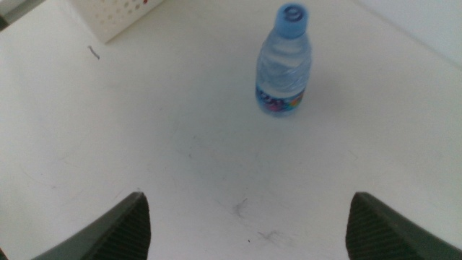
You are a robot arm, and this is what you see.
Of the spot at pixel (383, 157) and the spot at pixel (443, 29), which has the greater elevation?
the spot at pixel (443, 29)
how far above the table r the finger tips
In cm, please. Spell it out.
twenty-nine centimetres
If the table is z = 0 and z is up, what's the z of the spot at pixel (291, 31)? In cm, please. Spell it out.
sixteen centimetres
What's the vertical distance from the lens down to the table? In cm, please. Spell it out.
forty-one centimetres
